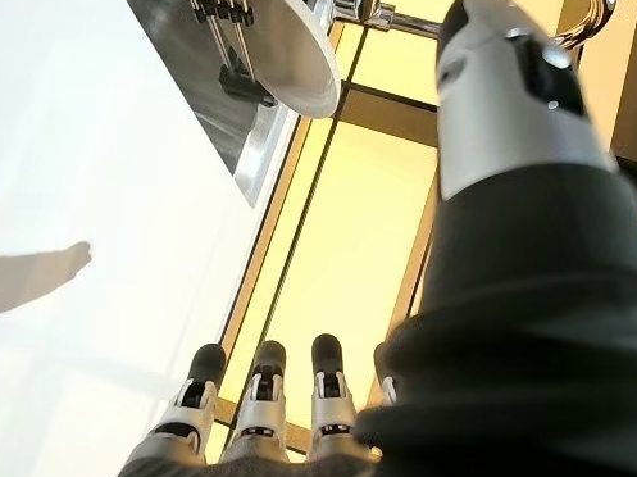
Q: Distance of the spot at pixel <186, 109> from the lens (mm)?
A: 325
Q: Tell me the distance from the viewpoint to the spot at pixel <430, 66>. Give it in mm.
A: 744
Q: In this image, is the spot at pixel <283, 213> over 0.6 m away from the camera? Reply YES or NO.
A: YES
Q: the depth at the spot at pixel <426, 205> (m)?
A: 0.722
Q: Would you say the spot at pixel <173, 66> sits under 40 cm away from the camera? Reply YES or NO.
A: YES
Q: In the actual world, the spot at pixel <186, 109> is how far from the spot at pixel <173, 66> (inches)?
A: 1.7
